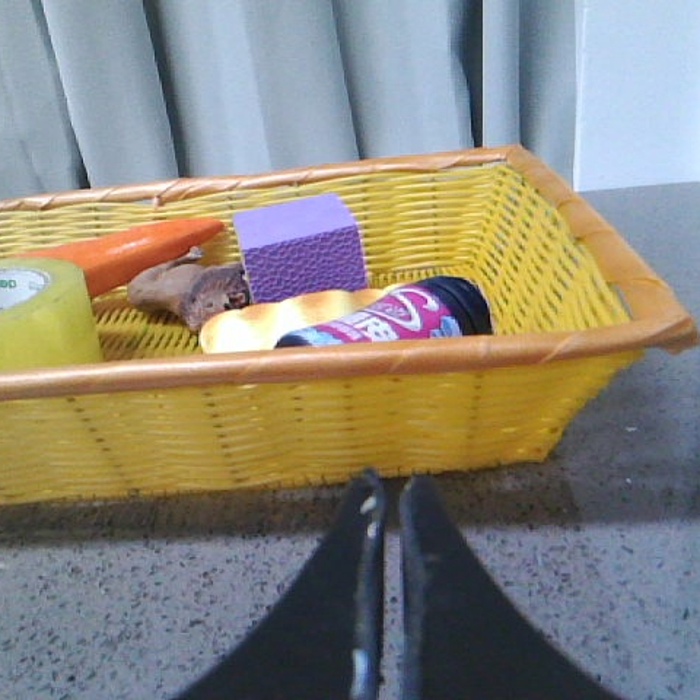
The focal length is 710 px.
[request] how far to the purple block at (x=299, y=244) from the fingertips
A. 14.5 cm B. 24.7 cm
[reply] B
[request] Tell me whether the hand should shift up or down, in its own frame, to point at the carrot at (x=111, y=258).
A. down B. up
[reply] A
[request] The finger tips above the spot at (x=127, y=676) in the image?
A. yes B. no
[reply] A
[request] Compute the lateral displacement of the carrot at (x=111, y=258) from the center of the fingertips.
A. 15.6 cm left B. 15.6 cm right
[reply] A
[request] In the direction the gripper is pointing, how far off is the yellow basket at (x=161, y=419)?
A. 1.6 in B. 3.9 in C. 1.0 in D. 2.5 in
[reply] B
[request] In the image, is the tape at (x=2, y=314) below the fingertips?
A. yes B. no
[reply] B
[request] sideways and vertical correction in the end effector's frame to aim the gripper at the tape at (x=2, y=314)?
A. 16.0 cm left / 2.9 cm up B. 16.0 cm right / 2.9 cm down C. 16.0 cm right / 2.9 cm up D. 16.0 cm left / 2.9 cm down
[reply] D
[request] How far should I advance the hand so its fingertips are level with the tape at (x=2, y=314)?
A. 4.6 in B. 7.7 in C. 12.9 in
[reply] B
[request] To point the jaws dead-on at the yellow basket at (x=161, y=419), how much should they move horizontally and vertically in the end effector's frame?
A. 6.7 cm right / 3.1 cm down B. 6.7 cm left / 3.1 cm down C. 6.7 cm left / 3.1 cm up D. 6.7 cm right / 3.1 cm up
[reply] B
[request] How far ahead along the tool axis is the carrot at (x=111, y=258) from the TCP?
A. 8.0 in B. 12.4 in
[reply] B
